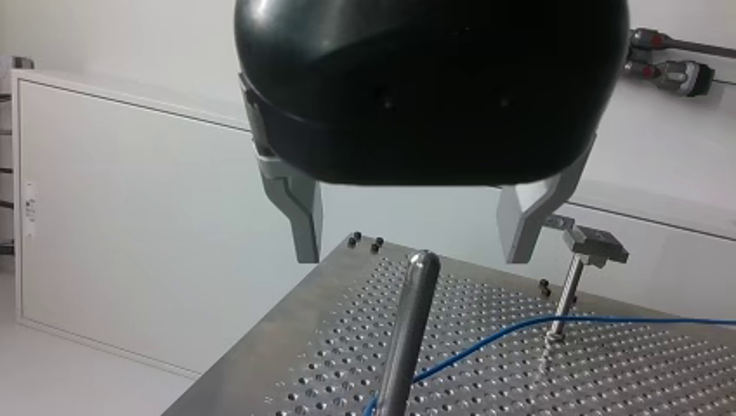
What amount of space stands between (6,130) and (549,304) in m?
1.671

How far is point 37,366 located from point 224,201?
649 millimetres

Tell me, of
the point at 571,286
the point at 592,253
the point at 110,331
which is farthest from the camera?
the point at 110,331

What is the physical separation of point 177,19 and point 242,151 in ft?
1.655

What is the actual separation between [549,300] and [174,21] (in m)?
1.292

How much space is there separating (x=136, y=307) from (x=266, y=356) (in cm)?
115.9

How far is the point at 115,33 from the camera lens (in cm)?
149.3

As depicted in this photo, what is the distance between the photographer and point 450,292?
0.574 metres

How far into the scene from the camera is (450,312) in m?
0.522

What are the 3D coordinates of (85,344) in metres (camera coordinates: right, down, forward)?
(-0.795, 0.331, 1.461)

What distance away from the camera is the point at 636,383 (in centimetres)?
45.6

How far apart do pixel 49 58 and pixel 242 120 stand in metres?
0.778

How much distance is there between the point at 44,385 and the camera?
1.271m

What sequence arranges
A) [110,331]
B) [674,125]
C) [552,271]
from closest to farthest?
[552,271] → [674,125] → [110,331]

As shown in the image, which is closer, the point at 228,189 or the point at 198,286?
the point at 228,189

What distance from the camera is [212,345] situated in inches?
54.32

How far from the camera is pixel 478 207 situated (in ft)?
3.679

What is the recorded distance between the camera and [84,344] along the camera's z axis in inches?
57.54

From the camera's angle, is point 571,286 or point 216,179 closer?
point 571,286

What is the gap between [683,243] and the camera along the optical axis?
1019 mm

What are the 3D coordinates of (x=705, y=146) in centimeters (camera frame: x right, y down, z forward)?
(77.4, -18.2, 123.5)

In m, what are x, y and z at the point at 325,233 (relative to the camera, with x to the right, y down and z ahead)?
(-0.113, 0.020, 1.223)

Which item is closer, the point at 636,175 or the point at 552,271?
the point at 552,271
